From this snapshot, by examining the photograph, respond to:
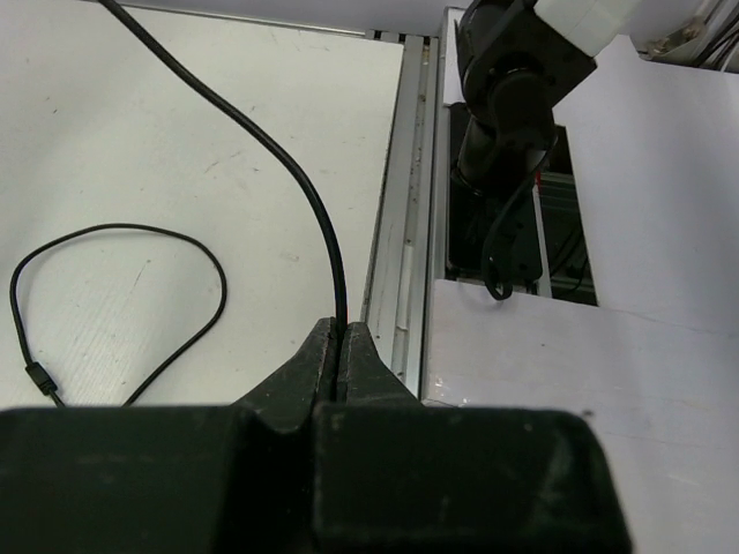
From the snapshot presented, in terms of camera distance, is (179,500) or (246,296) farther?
(246,296)

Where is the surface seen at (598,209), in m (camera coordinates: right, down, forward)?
(0.203, -0.061, 0.384)

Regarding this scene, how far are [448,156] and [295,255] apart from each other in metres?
0.17

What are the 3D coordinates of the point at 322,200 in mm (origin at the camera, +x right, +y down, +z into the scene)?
(-30, -65, 363)

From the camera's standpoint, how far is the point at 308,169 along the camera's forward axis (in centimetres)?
38.2

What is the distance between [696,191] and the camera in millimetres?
405

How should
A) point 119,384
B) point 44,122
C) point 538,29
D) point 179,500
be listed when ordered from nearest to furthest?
point 179,500 → point 538,29 → point 119,384 → point 44,122

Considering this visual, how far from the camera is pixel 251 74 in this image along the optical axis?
0.45 meters

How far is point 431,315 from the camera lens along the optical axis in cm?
30.8

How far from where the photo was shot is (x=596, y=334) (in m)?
0.31

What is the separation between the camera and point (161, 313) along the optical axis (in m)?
0.30

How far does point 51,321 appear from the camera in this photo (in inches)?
11.36

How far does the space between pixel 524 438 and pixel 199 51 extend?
535mm

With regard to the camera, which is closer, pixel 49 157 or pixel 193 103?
pixel 49 157

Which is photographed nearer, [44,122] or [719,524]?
[719,524]

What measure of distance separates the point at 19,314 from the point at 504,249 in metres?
0.33

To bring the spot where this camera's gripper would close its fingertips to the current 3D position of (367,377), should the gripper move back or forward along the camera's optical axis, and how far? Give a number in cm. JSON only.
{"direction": "back", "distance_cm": 5.4}

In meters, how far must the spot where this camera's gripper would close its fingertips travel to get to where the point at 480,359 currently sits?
0.17

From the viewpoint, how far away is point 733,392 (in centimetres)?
29.5

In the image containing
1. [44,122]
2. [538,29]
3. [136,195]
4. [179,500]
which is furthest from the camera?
[44,122]

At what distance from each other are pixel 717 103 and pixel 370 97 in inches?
14.82

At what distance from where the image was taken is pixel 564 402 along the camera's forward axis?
0.28 m

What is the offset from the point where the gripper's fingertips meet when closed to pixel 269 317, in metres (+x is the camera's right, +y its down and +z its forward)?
(-0.055, 0.008, 0.152)

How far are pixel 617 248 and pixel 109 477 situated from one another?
39.9 centimetres

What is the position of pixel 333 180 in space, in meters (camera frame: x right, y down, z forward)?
(-0.023, -0.083, 0.376)

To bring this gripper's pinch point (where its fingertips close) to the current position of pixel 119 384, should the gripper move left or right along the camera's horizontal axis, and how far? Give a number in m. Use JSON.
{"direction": "left", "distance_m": 0.139}

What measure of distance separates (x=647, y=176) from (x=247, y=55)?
0.41 meters
